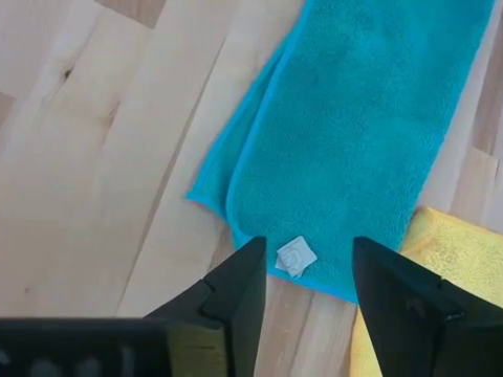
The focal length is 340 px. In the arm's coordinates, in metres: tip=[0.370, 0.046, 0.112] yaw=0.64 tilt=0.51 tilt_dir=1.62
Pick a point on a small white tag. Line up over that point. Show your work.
Small white tag: at (298, 257)
Going straight down, the gripper lands at: (238, 228)
Gap right in the image ≈ 0.041 m
Gap up in the image ≈ -0.020 m
Image right, in the arm's axes = (cos(yaw), sin(yaw)) = (cos(0.64), sin(0.64)) = (0.802, 0.597)
Image up, in the arm's axes = (-sin(yaw), cos(yaw)) = (-0.597, 0.802)
Move = gap right × image right + gap up × image up = 0.041 × (0.802, 0.597) + (-0.020) × (-0.597, 0.802) = (0.045, 0.008) m
Target = tip + move = (0.370, 0.046) + (0.045, 0.008) = (0.415, 0.054) m
Length of the move = √(0.045² + 0.008²) = 0.046 m
Lined up before the move (within 0.02 m)? 0.046 ≥ 0.02, so no
